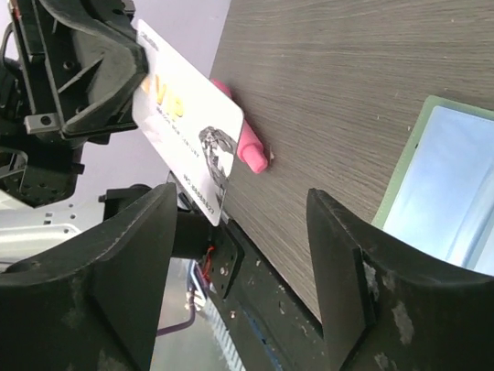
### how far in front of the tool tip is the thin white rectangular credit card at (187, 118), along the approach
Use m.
Roughly 0.029 metres.

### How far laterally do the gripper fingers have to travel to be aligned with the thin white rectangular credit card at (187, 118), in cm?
2.0 centimetres to the left, approximately.

